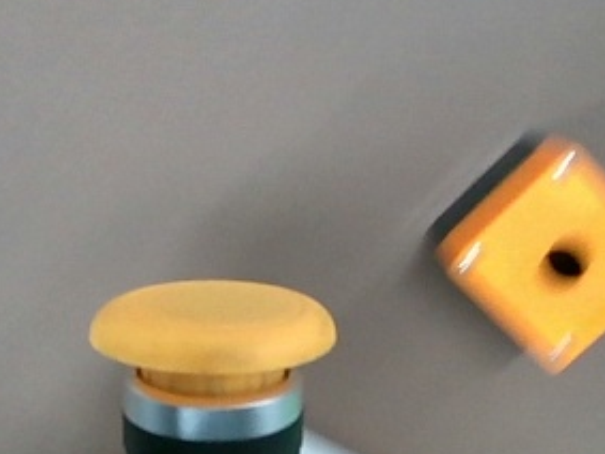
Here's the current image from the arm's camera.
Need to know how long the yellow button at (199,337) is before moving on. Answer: 4 cm
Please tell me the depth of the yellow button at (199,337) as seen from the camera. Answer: 13 cm
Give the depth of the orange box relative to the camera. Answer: 38 cm
